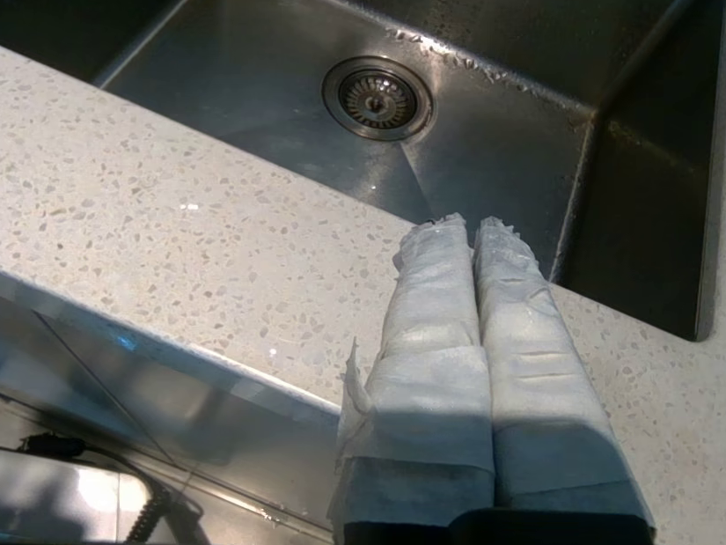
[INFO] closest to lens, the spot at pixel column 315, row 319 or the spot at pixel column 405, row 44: the spot at pixel column 315, row 319
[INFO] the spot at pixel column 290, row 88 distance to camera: 613 mm
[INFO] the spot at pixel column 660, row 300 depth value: 347 mm
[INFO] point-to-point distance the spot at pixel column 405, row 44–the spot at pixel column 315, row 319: 520 mm
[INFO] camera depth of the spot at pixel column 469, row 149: 613 mm
